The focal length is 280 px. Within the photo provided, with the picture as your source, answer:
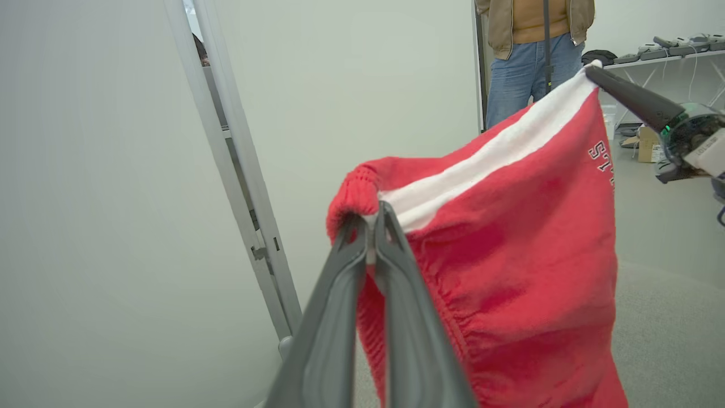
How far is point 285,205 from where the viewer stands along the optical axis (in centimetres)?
59.8

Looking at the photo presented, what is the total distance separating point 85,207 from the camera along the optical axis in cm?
39.9

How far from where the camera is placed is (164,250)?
47.4cm

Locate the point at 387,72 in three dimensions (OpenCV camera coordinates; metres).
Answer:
(0.060, -0.315, 0.713)

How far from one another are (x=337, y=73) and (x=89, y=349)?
0.696 meters

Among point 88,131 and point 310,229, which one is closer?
point 88,131

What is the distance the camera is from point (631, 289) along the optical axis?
1.618 ft

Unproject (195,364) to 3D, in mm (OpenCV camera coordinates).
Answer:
(-344, 348, 542)

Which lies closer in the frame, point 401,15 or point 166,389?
point 166,389

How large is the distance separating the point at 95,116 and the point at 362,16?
0.563 m

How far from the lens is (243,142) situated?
0.529 m

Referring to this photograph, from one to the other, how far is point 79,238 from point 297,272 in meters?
0.392

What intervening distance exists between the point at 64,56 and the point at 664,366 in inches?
36.96

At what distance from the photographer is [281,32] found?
0.555m

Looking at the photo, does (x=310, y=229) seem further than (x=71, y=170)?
Yes

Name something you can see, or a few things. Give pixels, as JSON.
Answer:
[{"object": "garment", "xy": [510, 255]}, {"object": "person", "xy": [532, 51]}]

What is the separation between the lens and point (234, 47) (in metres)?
0.503

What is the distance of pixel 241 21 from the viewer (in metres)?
0.507
